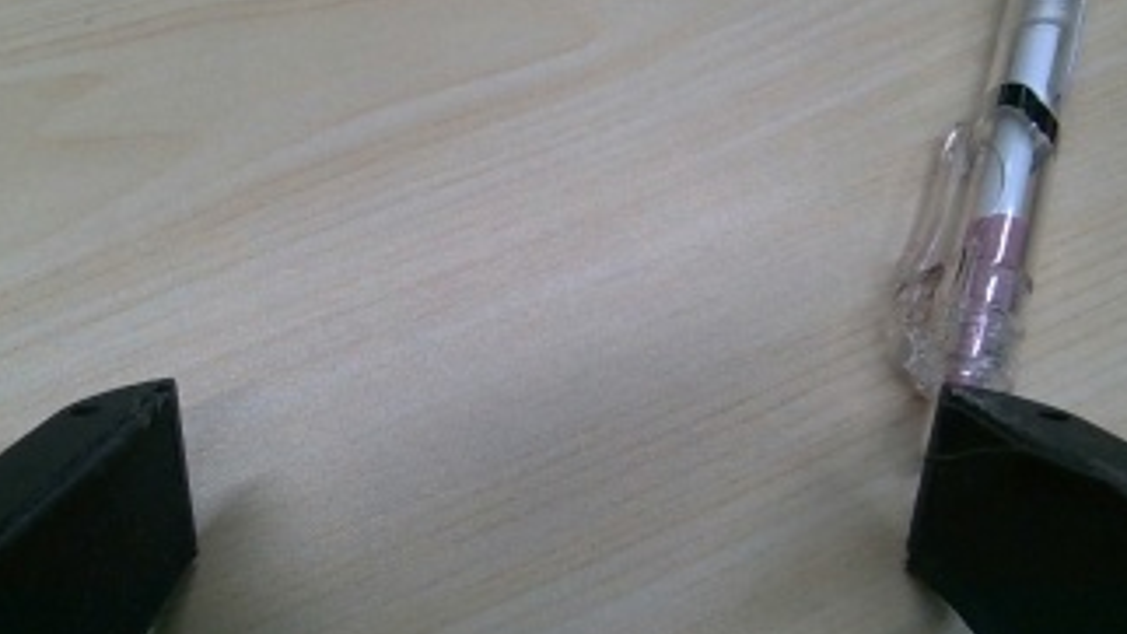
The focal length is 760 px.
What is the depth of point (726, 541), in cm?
9.8
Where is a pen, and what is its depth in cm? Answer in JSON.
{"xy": [999, 180], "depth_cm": 11.1}
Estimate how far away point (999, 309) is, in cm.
10.1
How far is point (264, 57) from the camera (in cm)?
13.8
